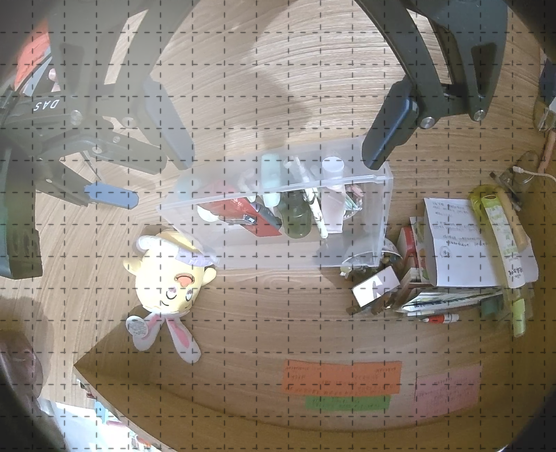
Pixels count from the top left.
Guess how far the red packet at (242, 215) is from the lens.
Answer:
10.8 in.
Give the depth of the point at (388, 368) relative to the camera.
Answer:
About 10.5 in.
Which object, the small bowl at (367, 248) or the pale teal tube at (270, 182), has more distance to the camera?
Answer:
The farther one is the small bowl.
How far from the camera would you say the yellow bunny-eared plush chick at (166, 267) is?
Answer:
Estimated at 13.6 in.
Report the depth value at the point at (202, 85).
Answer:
Looks like 6.8 in.
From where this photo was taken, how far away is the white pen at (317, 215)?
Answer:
The camera is 10.4 in from the white pen at (317, 215).
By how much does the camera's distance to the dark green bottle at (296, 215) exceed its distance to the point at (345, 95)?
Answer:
3.7 in farther.
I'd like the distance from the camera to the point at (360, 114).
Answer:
About 7.1 in.
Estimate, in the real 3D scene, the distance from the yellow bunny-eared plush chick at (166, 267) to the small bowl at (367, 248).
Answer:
Best guess: 13.3 in.
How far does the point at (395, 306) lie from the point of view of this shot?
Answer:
About 11.8 in from the camera.
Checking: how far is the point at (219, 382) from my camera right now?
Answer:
12.9 in or so.
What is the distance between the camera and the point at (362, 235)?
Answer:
Roughly 11.8 in.
